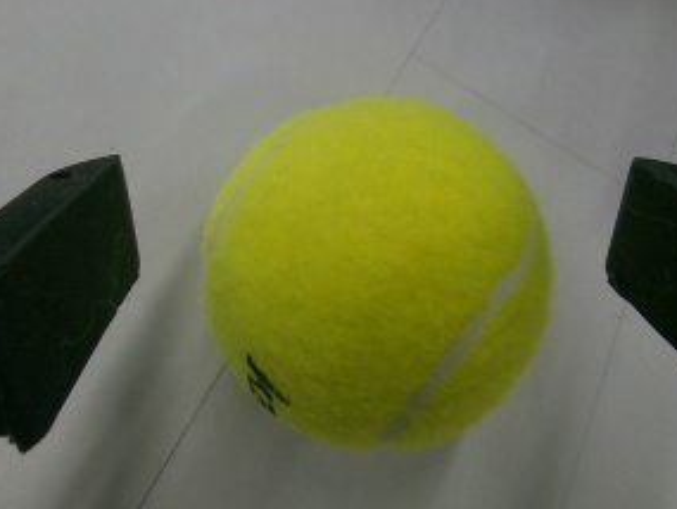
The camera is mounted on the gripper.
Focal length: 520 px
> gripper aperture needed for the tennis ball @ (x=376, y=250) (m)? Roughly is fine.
~0.06 m
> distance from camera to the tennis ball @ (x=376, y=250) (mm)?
~73 mm
